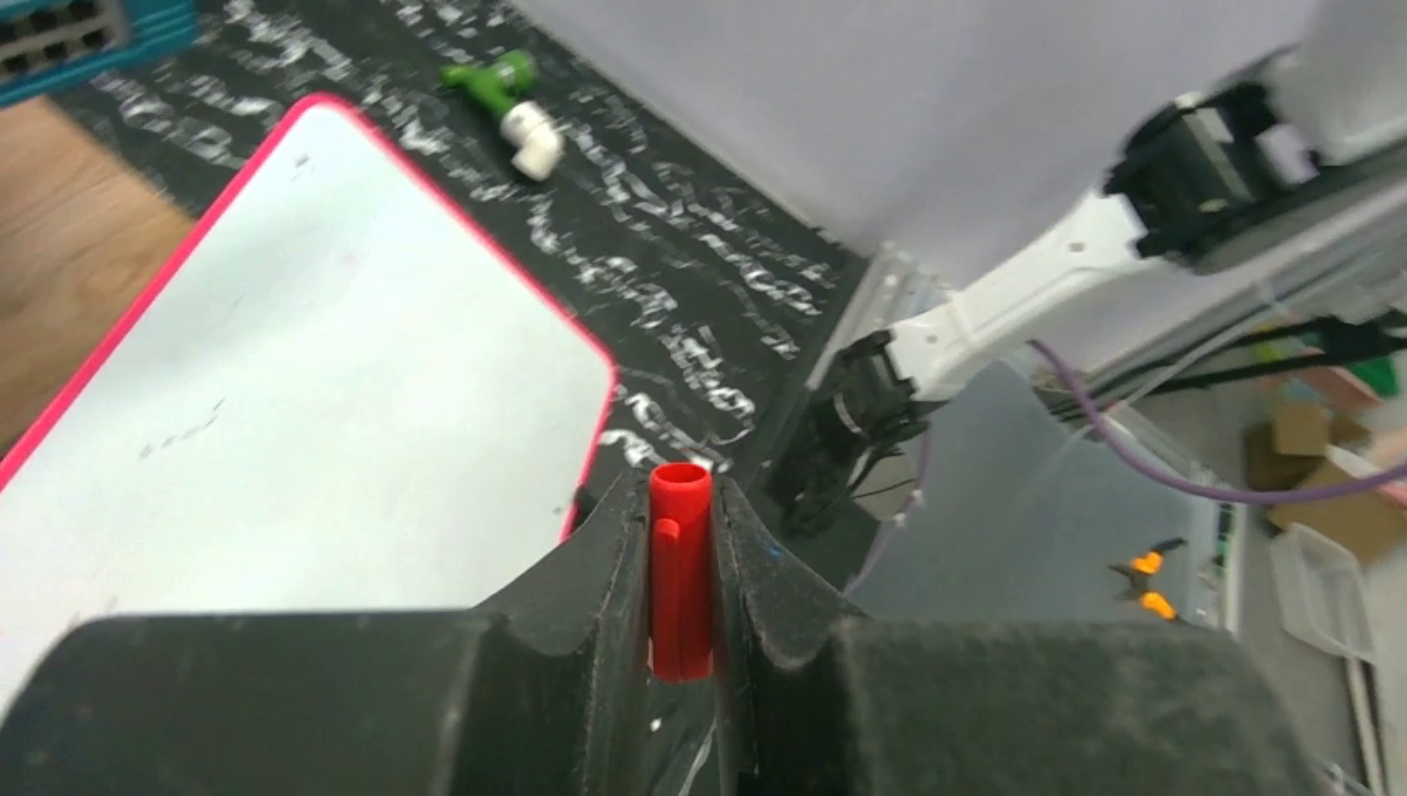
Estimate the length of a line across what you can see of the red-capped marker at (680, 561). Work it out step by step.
True size ~ 3.8 cm
Opposite edges: (680, 463), (680, 682)
Apparent size = 682 - 463 = 219 px
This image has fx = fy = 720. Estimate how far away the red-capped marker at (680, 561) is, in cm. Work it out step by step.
Distance = focal length * true size / apparent size = 720 * 3.8 / 219 = 12.5 cm
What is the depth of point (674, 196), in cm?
76.7
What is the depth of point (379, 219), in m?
0.438
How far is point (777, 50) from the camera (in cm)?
75.6
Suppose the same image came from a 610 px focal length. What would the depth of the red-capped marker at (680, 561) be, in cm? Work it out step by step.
Distance = focal length * true size / apparent size = 610 * 3.8 / 219 = 10.6 cm
